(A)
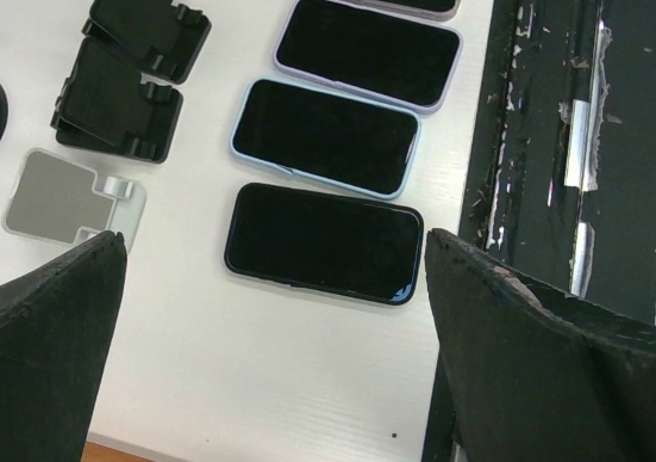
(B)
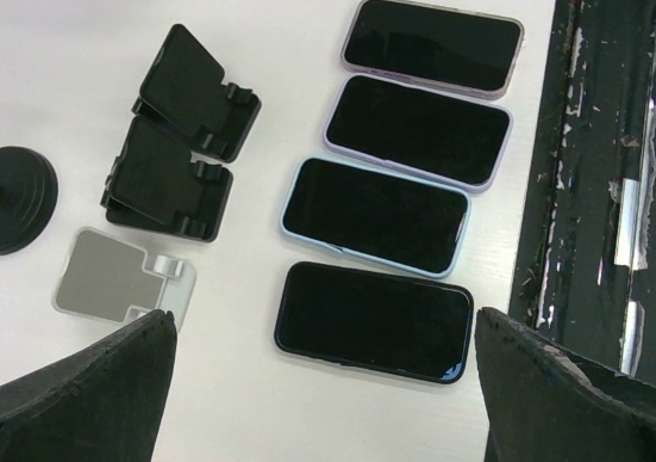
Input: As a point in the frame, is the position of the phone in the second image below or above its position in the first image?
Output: Below
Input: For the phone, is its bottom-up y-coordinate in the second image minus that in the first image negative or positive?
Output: Negative
